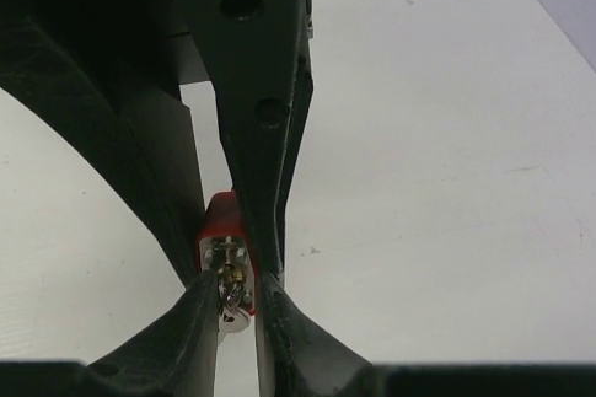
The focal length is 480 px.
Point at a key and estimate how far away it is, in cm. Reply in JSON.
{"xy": [232, 289], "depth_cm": 15.3}
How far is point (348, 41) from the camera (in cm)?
48.2
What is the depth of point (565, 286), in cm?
38.5
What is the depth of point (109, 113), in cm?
10.9
